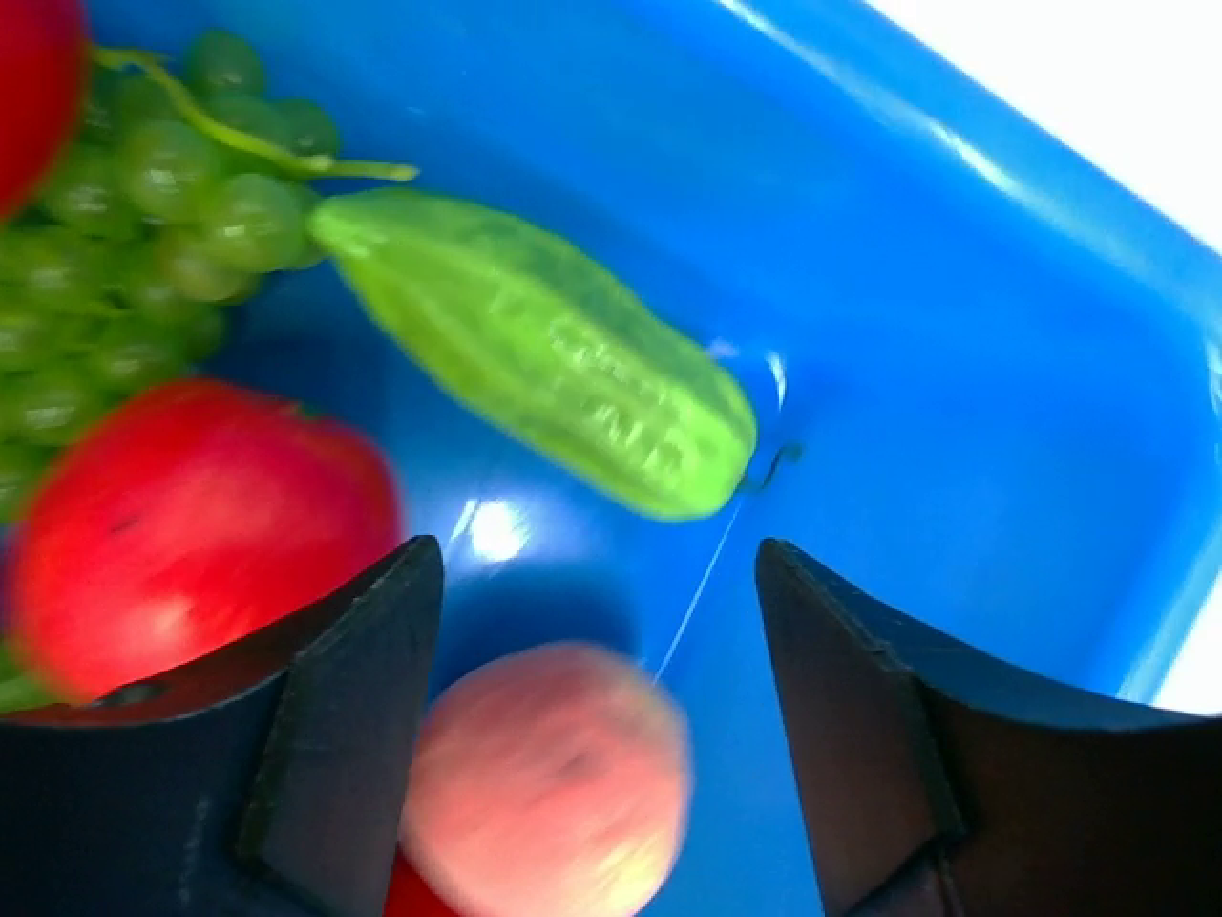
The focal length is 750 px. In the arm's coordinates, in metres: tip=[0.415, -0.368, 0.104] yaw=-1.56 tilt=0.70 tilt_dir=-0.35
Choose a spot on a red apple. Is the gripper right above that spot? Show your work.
Red apple: pixel (193, 526)
Where the gripper would land: (526, 469)
Error right in the image ≈ -0.077 m
Error up in the image ≈ 0.009 m (as if seen from straight overhead; perspective puts the point's pixel below the landing spot)
Image right, in the arm's axes = (cos(yaw), sin(yaw)) = (cos(-1.56), sin(-1.56)) = (0.011, -1.000)
Image up, in the arm's axes = (-sin(yaw), cos(yaw)) = (1.000, 0.011)
Move = error right * image right + error up * image up = -0.077 * (0.011, -1.000) + 0.009 * (1.000, 0.011) = (0.008, 0.077) m
New position = tip + move = (0.415, -0.368) + (0.008, 0.077) = (0.423, -0.291) m
Distance to move = sqrt(0.008^2 + 0.077^2) = 0.077 m
Lined up (within 0.02 m)? 0.077 >= 0.02, so no
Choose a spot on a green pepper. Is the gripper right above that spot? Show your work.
Green pepper: pixel (545, 352)
Where the gripper would land: (526, 469)
Error right in the image ≈ -0.004 m
Error up in the image ≈ 0.039 m
Image right, in the arm's axes = (cos(yaw), sin(yaw)) = (cos(-1.56), sin(-1.56)) = (0.011, -1.000)
Image up, in the arm's axes = (-sin(yaw), cos(yaw)) = (1.000, 0.011)
Move = error right * image right + error up * image up = -0.004 * (0.011, -1.000) + 0.039 * (1.000, 0.011) = (0.039, 0.004) m
New position = tip + move = (0.415, -0.368) + (0.039, 0.004) = (0.454, -0.364) m
Distance to move = sqrt(0.039^2 + 0.004^2) = 0.039 m
Lined up (within 0.02 m)? 0.039 >= 0.02, so no
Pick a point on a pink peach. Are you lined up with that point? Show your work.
Pink peach: pixel (545, 784)
Where the gripper would land: (526, 469)
Error right in the image ≈ -0.008 m (as if seen from straight overhead; perspective puts the point's pixel right of the landing spot)
Error up in the image ≈ -0.065 m
Image right, in the arm's axes = (cos(yaw), sin(yaw)) = (cos(-1.56), sin(-1.56)) = (0.011, -1.000)
Image up, in the arm's axes = (-sin(yaw), cos(yaw)) = (1.000, 0.011)
Move = error right * image right + error up * image up = -0.008 * (0.011, -1.000) + (-0.065) * (1.000, 0.011) = (-0.065, 0.007) m
New position = tip + move = (0.415, -0.368) + (-0.065, 0.007) = (0.350, -0.361) m
Distance to move = sqrt((-0.065)^2 + 0.007^2) = 0.065 m
Lined up (within 0.02 m)? 0.065 >= 0.02, so no
